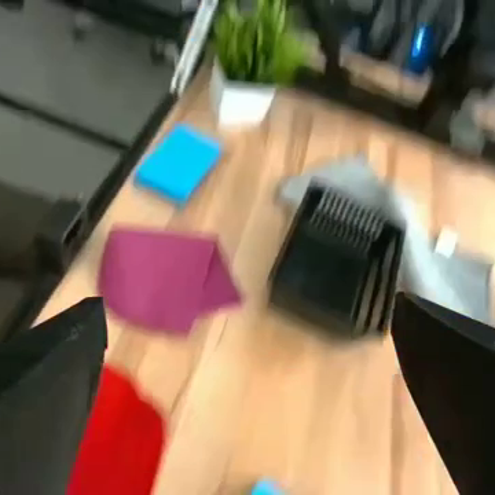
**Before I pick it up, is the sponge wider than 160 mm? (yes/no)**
no

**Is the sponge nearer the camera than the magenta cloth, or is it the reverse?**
the magenta cloth

